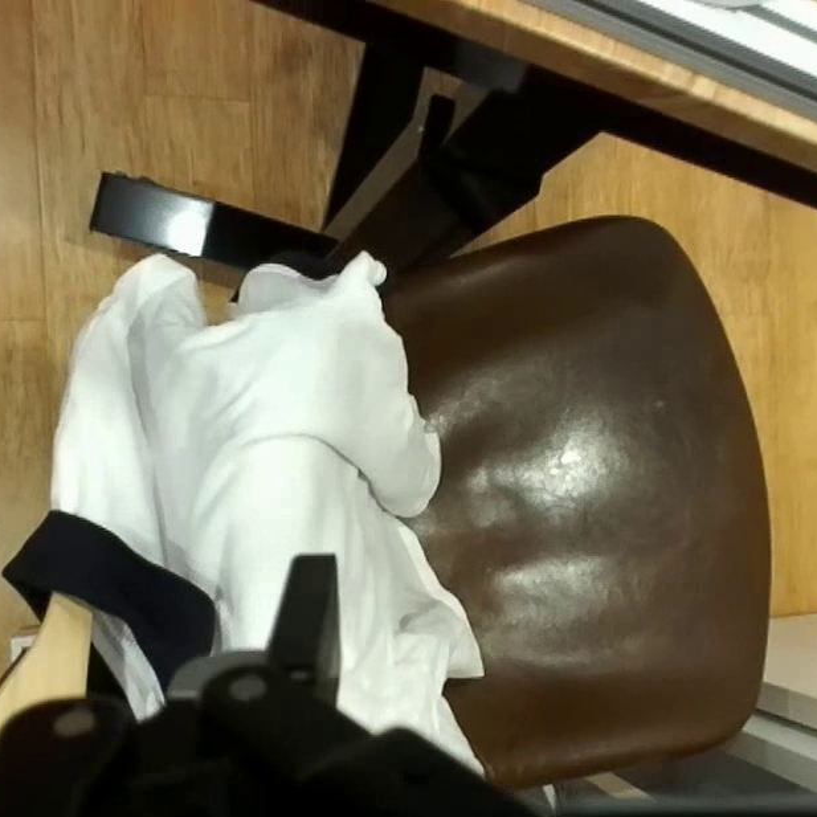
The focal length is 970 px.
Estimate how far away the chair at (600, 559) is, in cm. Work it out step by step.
True size: about 54.3 cm
Opposite edges: (534, 232), (642, 763)
Size in pixels = sqrt((642 - 534)^2 + (763 - 232)^2) = 542 px
Distance = focal length * true size / size in pixels = 970 * 54.3 / 542 = 97.2 cm
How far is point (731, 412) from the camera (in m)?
1.009
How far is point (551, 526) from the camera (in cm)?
96.0
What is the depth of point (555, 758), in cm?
95.9
